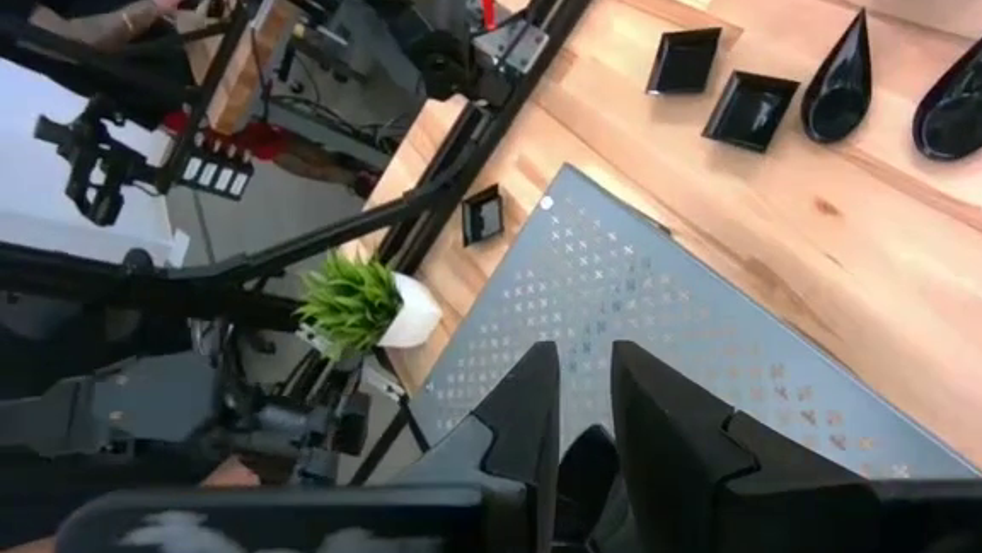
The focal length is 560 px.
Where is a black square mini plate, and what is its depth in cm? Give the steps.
Pixel: (744, 120)
Edge pixels: (732, 144), (766, 77)
Apparent size = sqrt((766 - 732)^2 + (144 - 77)^2) = 75 px
Actual size: about 6.0 cm
Distance from the camera = focal length * actual size / apparent size = 560 * 6.0 / 75 = 44.8 cm
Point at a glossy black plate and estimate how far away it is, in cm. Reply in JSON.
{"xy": [960, 116], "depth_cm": 36.1}
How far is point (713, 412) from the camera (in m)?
0.076
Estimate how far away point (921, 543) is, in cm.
3.5
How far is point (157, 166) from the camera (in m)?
1.566
